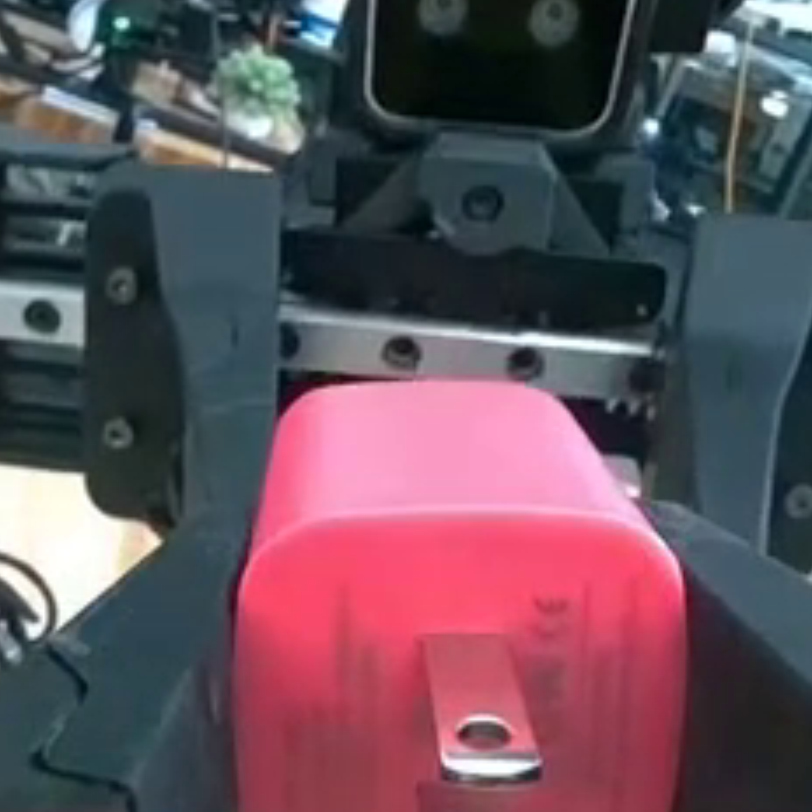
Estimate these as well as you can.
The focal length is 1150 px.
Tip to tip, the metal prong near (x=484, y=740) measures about 1.1 cm.
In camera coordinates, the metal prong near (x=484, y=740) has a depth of 7.7 cm.
